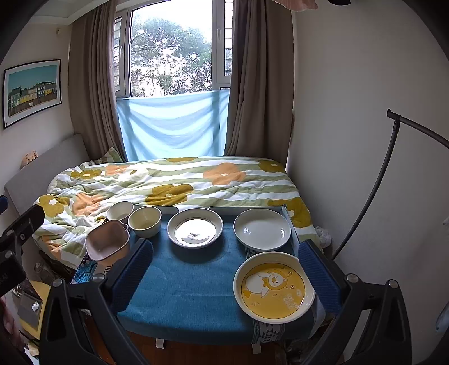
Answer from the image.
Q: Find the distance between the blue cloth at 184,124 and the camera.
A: approximately 1568 millimeters
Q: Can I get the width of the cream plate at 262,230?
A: approximately 174 millimeters
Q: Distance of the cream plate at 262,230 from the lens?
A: approximately 530 millimeters
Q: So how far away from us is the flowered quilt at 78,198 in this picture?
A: approximately 876 millimeters
